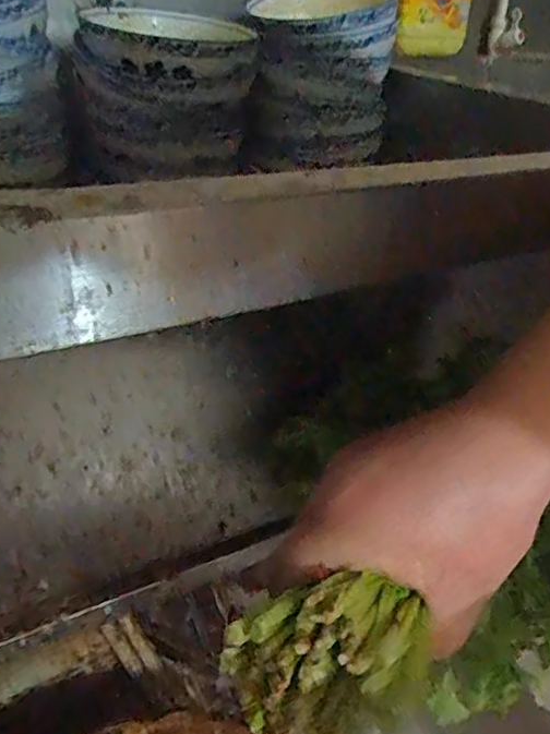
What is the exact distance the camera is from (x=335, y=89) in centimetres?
77.8

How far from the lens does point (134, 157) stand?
0.706 m

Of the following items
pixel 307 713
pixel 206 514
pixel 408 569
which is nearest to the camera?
pixel 307 713

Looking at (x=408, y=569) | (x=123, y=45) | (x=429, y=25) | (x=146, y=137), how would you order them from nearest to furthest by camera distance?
(x=408, y=569) → (x=123, y=45) → (x=146, y=137) → (x=429, y=25)

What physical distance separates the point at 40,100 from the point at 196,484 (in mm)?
463

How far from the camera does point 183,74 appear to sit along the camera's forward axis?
0.660 meters

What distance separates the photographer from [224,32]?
74.3 centimetres

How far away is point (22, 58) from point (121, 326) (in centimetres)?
50.9

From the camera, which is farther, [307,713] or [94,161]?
[94,161]

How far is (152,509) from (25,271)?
0.738 feet

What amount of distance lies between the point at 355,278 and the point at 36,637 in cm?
31.8

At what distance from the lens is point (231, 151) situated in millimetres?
767

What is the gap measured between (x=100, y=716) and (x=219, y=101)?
695mm

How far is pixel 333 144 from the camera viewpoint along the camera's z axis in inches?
32.05

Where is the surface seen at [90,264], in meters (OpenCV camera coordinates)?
(-0.068, -0.038, 0.233)

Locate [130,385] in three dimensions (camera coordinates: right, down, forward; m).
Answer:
(-0.080, 0.010, 0.348)

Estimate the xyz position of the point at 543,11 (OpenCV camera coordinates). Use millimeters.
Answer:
(512, -677, 1115)

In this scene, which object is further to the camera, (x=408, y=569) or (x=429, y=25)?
(x=429, y=25)

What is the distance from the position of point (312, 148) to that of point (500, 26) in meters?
0.560

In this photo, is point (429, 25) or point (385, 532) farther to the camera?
point (429, 25)

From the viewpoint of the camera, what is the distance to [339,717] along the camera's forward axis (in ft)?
0.693

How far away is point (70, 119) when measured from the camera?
66.8 centimetres

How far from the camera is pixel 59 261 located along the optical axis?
0.228m
